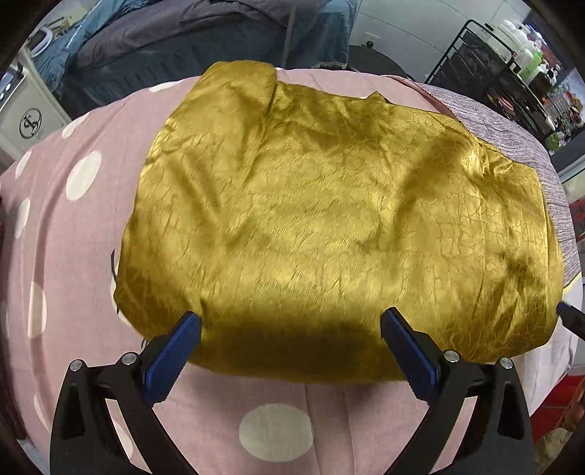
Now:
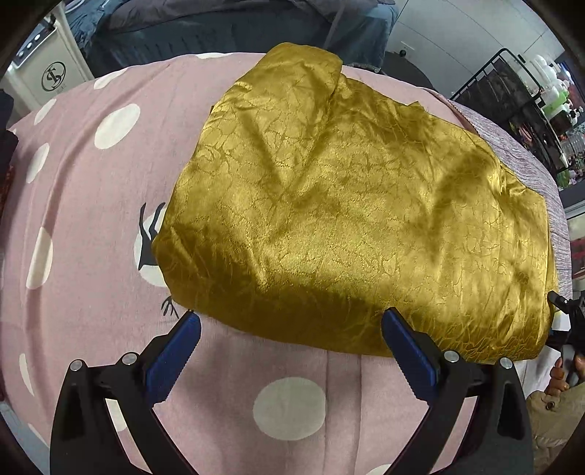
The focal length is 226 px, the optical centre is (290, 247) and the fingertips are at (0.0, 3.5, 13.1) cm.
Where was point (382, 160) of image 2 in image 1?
[320, 173]
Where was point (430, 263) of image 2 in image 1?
[388, 282]
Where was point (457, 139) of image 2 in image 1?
[421, 124]
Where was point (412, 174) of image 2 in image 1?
[361, 181]
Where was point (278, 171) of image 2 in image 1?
[208, 212]
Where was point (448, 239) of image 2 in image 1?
[413, 247]
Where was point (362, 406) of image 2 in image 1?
[351, 425]
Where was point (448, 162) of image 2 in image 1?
[411, 154]
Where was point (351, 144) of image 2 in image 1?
[283, 163]
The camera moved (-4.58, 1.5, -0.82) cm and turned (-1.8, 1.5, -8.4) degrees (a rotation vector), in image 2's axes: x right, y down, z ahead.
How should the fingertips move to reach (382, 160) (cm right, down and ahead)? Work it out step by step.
In image 1: (320, 173)
Lens distortion: too large to triangulate
Depth by eye ~ 15.3 cm
Right of the camera ~ 7.0 cm
Down from the camera ~ -6.6 cm
From the fingertips = (right, down, depth) - fingertips = (7.0, -6.6, 15.3) - (0.0, 3.5, 13.1) = (7.0, -10.1, 2.2) cm
Would closing now pinch that exact spot? no
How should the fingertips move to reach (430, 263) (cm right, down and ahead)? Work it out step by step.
In image 1: (388, 282)
Lens distortion: too large to triangulate
Depth by eye ~ 13.6 cm
Right of the camera ~ 9.8 cm
Down from the camera ~ 1.1 cm
From the fingertips = (right, down, depth) - fingertips = (9.8, 1.1, 13.6) - (0.0, 3.5, 13.1) = (9.8, -2.4, 0.5) cm
Would closing now pinch that exact spot? no
